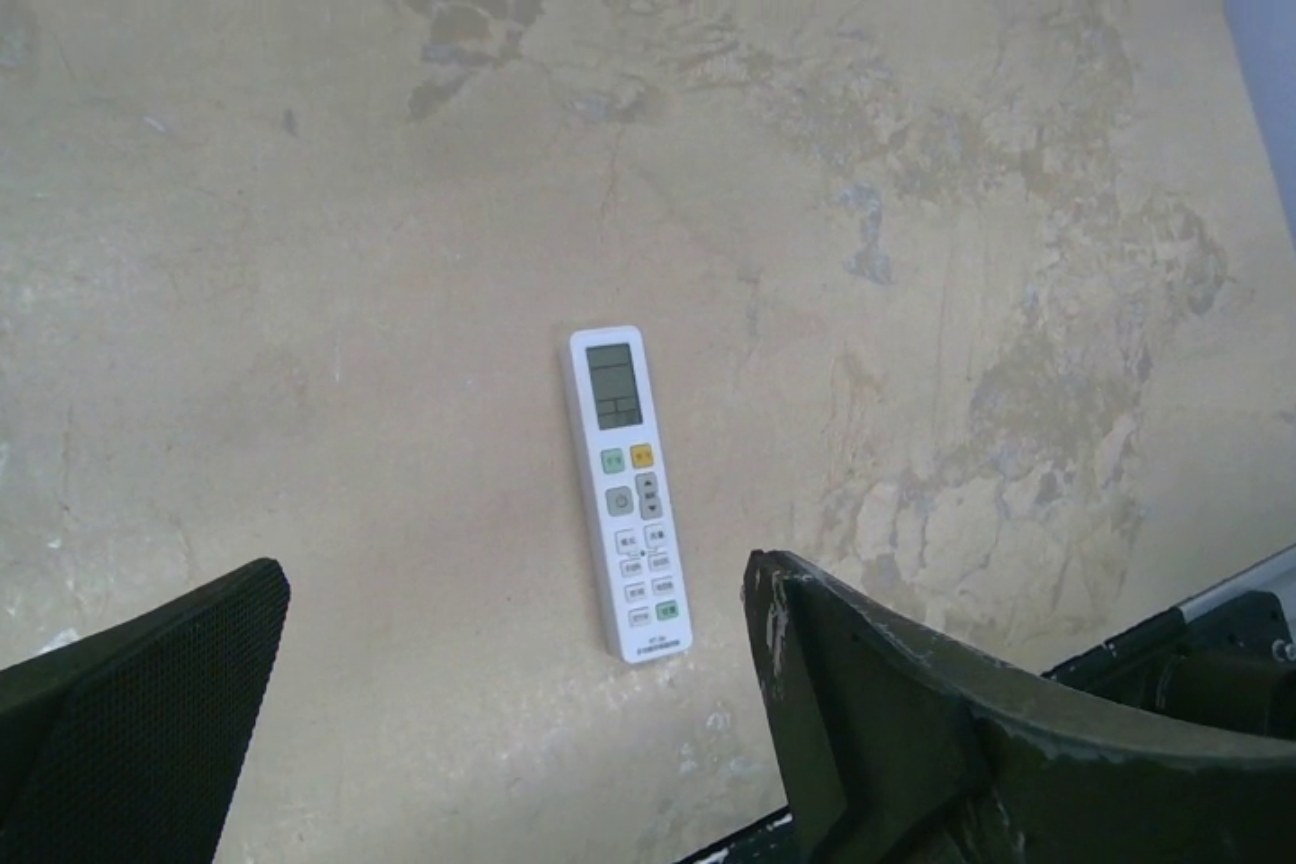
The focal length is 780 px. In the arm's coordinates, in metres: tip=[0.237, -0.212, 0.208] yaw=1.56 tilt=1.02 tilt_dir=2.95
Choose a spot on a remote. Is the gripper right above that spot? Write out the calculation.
Remote: at (625, 490)
Spot straight below the gripper: (417, 558)
Gap right in the image: about 0.088 m
Gap up in the image: about 0.031 m
Image right, in the arm's axes = (cos(yaw), sin(yaw)) = (cos(1.56), sin(1.56)) = (0.011, 1.000)
Image up, in the arm's axes = (-sin(yaw), cos(yaw)) = (-1.000, 0.011)
Move = gap right * image right + gap up * image up = 0.088 * (0.011, 1.000) + 0.031 * (-1.000, 0.011) = (-0.030, 0.088) m
Target = tip + move = (0.237, -0.212) + (-0.030, 0.088) = (0.207, -0.124) m
Distance to move = sqrt((-0.030)^2 + 0.088^2) = 0.093 m
Lined up (within 0.02 m)? 0.093 >= 0.02, so no
